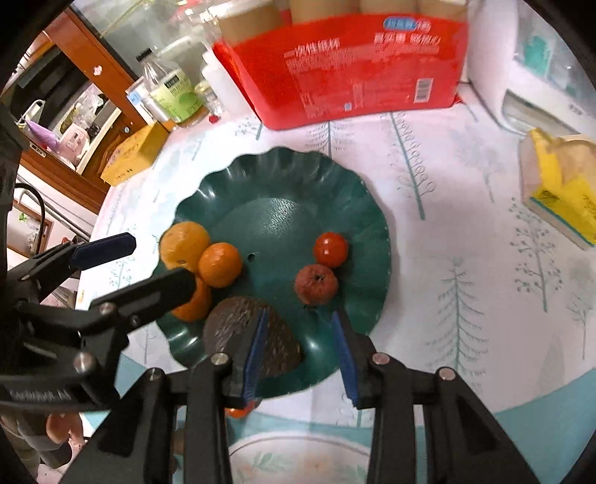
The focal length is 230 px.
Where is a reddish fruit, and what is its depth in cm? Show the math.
Position in the image: (330, 251)
Endpoints: (315, 243), (347, 255)
Span in pixels = sqrt((347 - 315)^2 + (255 - 243)^2) = 34 px
True span ≈ 2.6 cm
Distance from the camera = focal length * true span / span in pixels = 230 * 2.6 / 34 = 17.6 cm
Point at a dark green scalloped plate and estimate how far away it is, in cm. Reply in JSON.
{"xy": [270, 204], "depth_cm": 22.5}
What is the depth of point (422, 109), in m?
0.222
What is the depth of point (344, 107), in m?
0.227
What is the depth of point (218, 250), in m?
0.183
